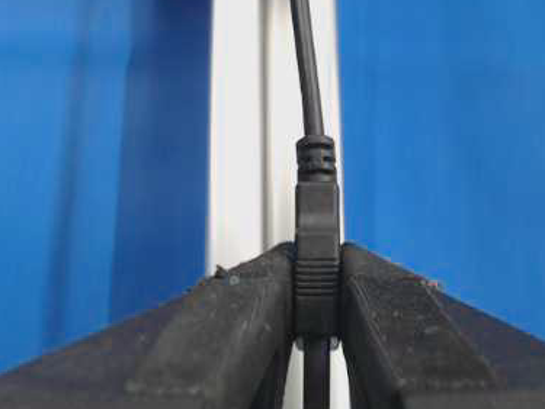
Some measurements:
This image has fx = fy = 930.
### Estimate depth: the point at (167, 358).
It's roughly 0.088 meters from the lens.

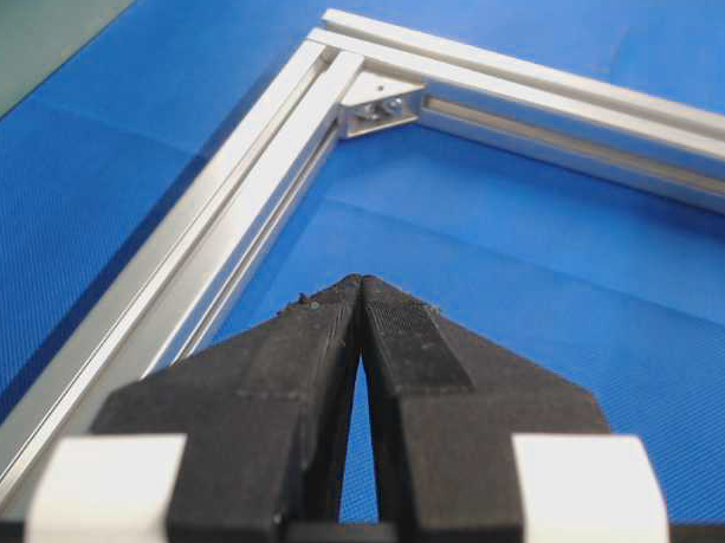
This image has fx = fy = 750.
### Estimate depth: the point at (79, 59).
It's roughly 0.369 meters from the lens.

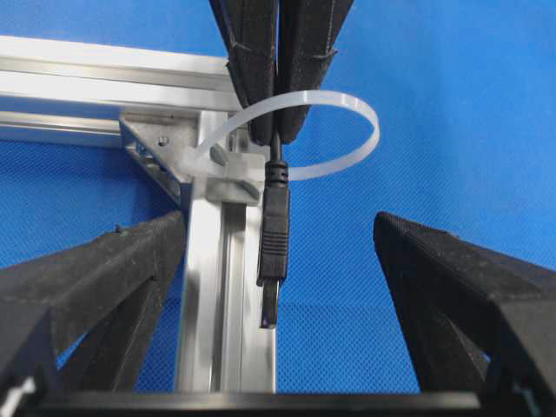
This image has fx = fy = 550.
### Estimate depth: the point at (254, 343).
It's roughly 0.170 meters from the lens.

